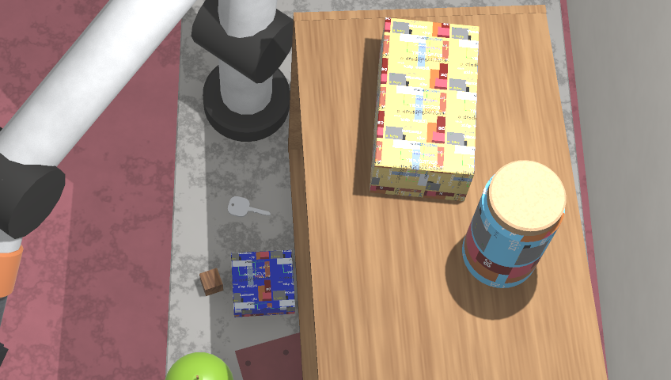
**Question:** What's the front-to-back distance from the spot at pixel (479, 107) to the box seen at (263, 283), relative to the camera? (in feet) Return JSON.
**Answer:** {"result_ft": 0.7}

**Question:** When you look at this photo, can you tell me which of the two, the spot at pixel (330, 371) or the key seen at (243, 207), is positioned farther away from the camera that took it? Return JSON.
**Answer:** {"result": "key seen at (243, 207)"}

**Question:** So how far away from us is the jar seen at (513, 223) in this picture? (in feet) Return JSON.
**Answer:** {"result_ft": 3.5}

